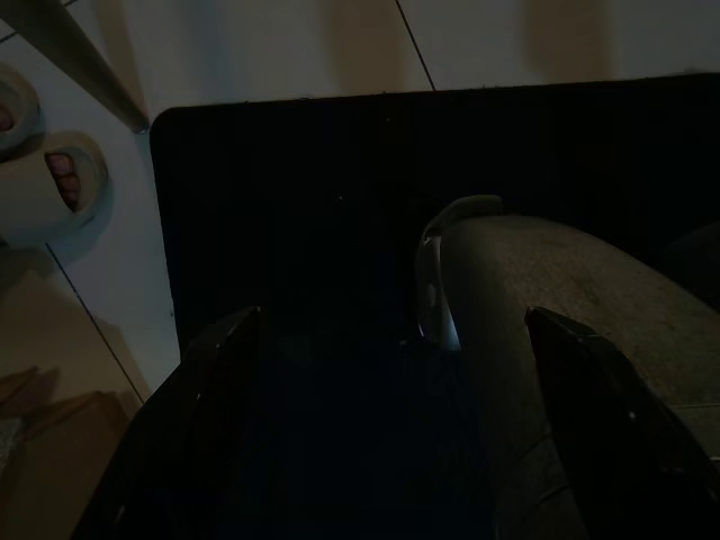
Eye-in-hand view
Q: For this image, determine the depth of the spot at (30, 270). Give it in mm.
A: That's 603 millimeters.
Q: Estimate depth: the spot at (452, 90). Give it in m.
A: Estimated at 0.605 meters.
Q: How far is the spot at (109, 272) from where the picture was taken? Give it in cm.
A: Roughly 61.5 centimeters.
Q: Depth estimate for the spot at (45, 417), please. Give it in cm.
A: Somewhere near 54.0 centimeters.
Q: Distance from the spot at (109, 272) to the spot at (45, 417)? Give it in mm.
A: 196 millimeters
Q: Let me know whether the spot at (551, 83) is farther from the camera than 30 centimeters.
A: Yes
